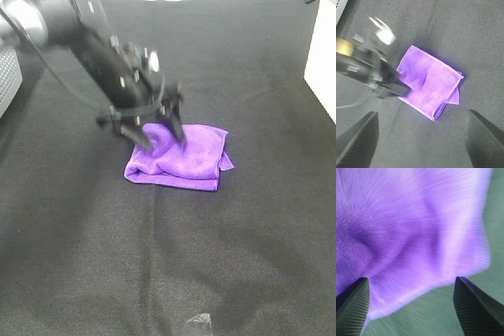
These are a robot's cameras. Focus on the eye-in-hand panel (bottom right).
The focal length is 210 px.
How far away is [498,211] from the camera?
0.856 ft

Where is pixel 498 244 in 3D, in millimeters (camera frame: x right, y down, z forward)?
(100, -10, 279)

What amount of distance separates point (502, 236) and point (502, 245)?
1.3cm

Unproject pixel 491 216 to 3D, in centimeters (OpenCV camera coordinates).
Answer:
(8.4, -4.2, 25.7)

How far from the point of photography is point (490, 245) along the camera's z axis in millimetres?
273

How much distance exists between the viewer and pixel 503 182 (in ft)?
0.818

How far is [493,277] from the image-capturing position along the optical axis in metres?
0.296

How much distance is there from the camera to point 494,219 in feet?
0.856

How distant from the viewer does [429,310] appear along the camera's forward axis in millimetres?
249

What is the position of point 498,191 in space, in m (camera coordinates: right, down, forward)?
(0.090, -0.069, 0.250)

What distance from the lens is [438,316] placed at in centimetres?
25.9

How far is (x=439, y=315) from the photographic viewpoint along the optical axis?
0.851 ft

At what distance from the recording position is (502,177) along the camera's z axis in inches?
9.70
